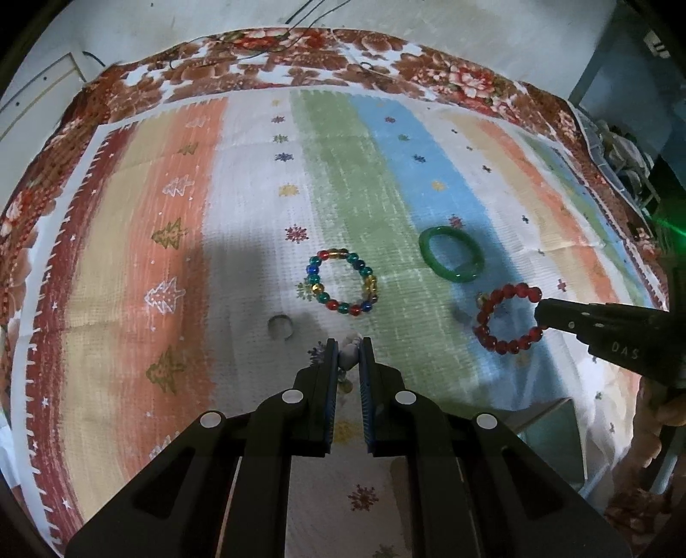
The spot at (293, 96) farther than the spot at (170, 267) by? 7.2 inches
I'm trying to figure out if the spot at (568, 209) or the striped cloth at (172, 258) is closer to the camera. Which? the striped cloth at (172, 258)
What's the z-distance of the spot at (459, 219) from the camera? 12.0 inches
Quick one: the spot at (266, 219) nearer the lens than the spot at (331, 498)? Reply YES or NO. NO
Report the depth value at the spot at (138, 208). 9.1 inches
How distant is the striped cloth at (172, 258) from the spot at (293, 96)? 14.7 inches
